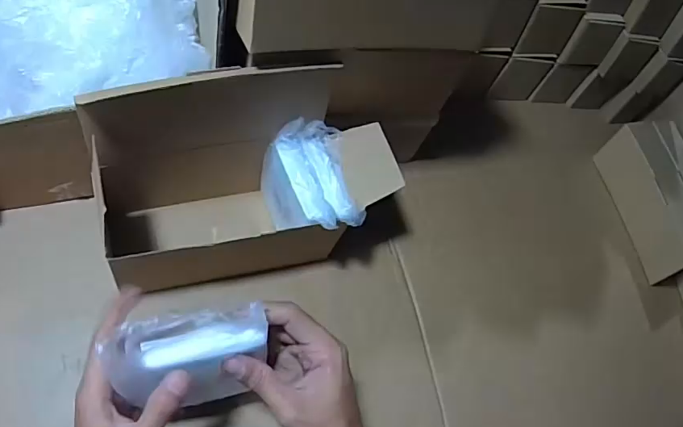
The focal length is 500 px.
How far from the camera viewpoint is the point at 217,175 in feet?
1.578

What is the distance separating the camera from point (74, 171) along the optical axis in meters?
0.434

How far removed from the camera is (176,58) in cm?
39.5

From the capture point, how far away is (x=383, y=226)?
55.8 centimetres

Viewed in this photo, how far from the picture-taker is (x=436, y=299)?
1.772ft

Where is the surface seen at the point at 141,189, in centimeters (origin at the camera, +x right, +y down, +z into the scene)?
(-19.2, -2.6, 45.7)

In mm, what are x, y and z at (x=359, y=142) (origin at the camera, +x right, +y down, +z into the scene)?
(19, -66, 469)

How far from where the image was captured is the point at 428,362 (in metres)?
0.503

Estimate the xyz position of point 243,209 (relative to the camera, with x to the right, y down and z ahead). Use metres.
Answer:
(-0.102, -0.004, 0.514)

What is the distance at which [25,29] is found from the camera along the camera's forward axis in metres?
0.332

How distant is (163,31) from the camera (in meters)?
0.417

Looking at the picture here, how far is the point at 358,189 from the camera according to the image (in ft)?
1.469
